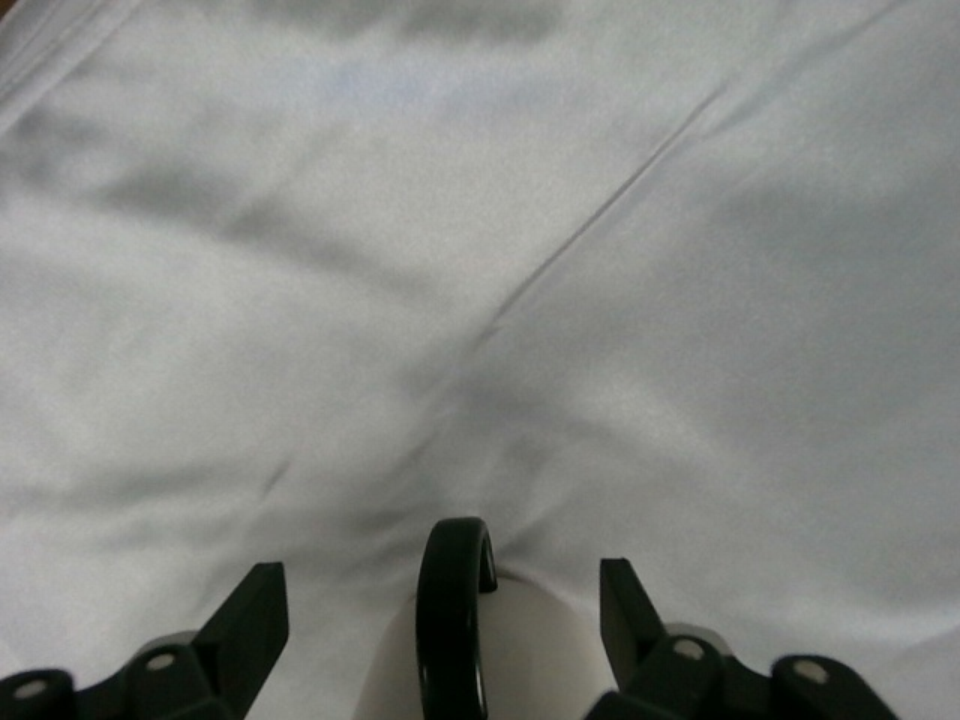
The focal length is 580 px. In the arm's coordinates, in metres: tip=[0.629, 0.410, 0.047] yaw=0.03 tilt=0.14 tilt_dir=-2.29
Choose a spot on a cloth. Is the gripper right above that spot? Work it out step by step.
Cloth: at (588, 276)
Where the gripper would land: (452, 545)
Error right in the picture ≈ 0.041 m
Error up in the picture ≈ 0.080 m
Picture right, in the arm's axes = (cos(yaw), sin(yaw)) = (cos(0.03), sin(0.03)) = (1.000, 0.030)
Picture up, in the arm's axes = (-sin(yaw), cos(yaw)) = (-0.030, 1.000)
Move = error right × picture right + error up × picture up = 0.041 × (1.000, 0.030) + 0.080 × (-0.030, 1.000) = (0.039, 0.081) m
Target = tip + move = (0.629, 0.410) + (0.039, 0.081) = (0.668, 0.491) m
Length of the move = √(0.039² + 0.081²) = 0.090 m
Lined up (within 0.02 m)? 0.090 ≥ 0.02, so no
